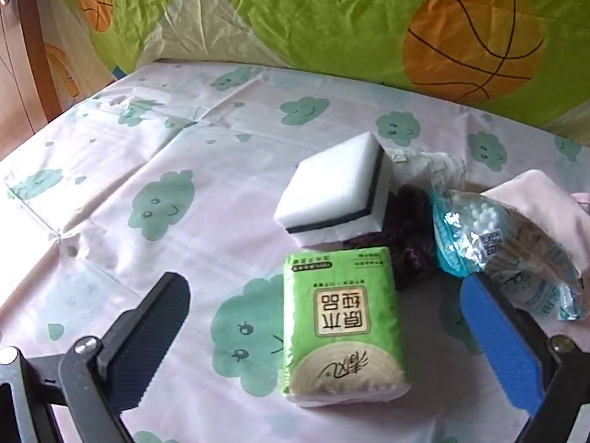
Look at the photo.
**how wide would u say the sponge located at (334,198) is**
Maybe 6.9 cm.

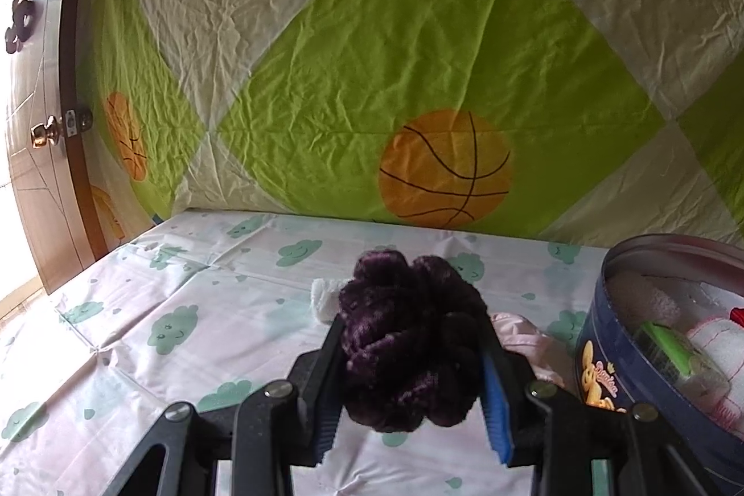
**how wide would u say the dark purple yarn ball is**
Maybe 4.1 cm.

